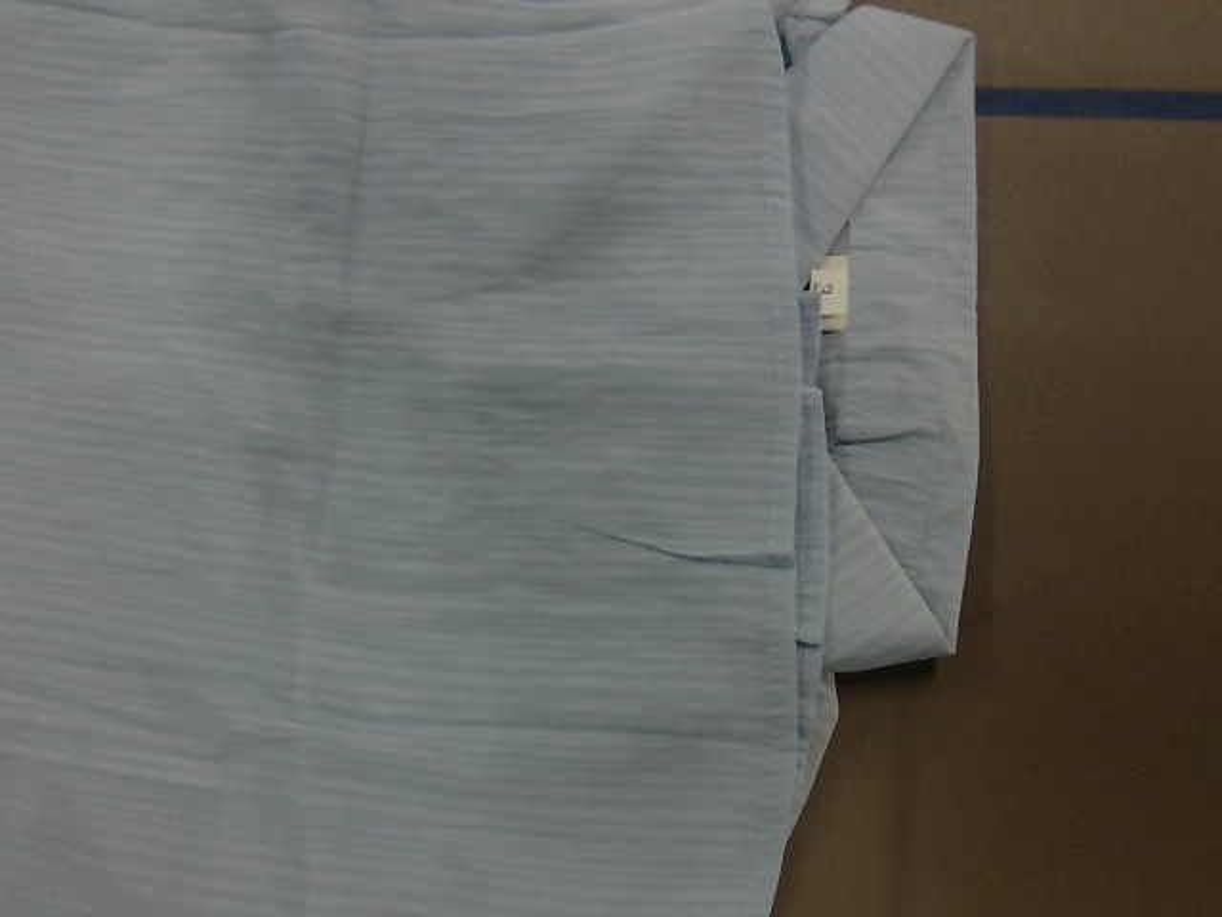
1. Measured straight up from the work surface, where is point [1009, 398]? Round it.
0cm
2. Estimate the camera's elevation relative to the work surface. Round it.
28cm
